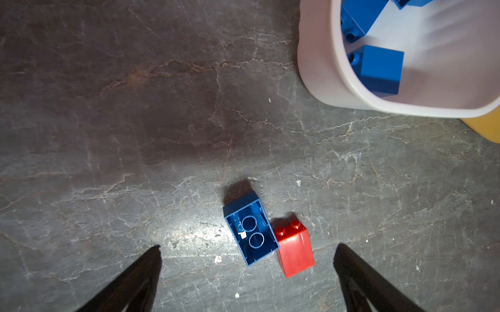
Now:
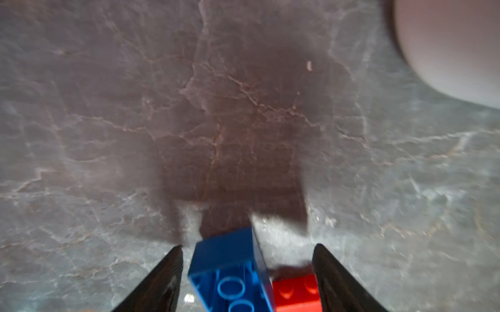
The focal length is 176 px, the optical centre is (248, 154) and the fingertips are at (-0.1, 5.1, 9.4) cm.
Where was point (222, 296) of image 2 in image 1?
[245, 229]
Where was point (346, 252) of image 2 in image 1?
[311, 201]
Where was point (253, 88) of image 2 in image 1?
[245, 113]
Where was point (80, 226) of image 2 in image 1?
[145, 211]
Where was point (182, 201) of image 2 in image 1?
[211, 182]
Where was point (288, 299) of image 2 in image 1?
[283, 235]
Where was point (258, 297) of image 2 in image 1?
[265, 229]
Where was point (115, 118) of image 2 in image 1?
[173, 137]
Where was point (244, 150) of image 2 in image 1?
[244, 145]
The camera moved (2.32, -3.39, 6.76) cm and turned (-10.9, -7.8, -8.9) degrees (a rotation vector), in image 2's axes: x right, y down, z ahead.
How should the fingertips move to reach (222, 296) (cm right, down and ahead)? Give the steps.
Same point in image 1: (245, 229)
Lens distortion: small
Corrected for the turn = (245, 229) rotated by (10.9, 7.8, 8.9) degrees = (260, 193)
Shift in y = 193 - 296 = -103 px
Pixels from centre = 193 - 154 = 39 px
Depth = (focal length * move down - pixels from centre * move ahead) / shift = (176 * (-3.39) - 39 * 6.76) / (-103) = (-596.64 - 263.64) / (-103) = -860.28 / (-103) = 8.4 cm
Right of the camera ~ -1.2 cm
Down from the camera ~ 6.3 cm
From the fingertips = (right, down, depth) - fingertips = (-1.2, 6.3, 8.4) - (-0.1, 5.1, 9.4) = (-1.1, 1.2, -1.0) cm
Between the fingers? yes
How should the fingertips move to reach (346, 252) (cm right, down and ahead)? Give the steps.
Same point in image 1: (311, 201)
Lens distortion: small
Corrected for the turn = (311, 201) rotated by (10.9, 7.8, 8.9) degrees = (331, 179)
Shift in y = 179 - 252 = -73 px
Pixels from centre = 179 - 154 = 25 px
Depth = (focal length * move down - pixels from centre * move ahead) / shift = (176 * (-3.39) - 25 * 6.76) / (-73) = (-596.64 - 169) / (-73) = -765.64 / (-73) = 10.5 cm
Right of the camera ~ 5.9 cm
Down from the camera ~ 5.4 cm
From the fingertips = (right, down, depth) - fingertips = (5.9, 5.4, 10.5) - (-0.1, 5.1, 9.4) = (6.0, 0.3, 1.1) cm
Between the fingers? no
